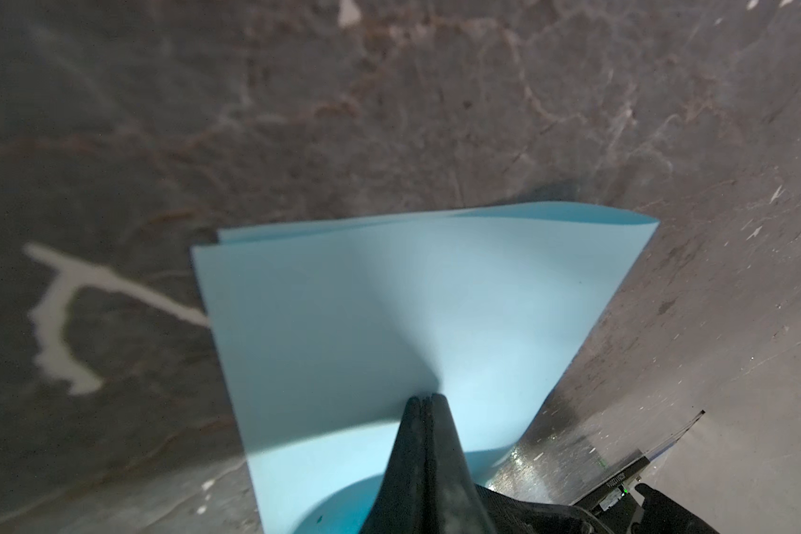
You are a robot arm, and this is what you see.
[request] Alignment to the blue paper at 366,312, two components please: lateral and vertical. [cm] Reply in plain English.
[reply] 1.2 centimeters to the left and 4.4 centimeters up to line up with the blue paper at 366,312.
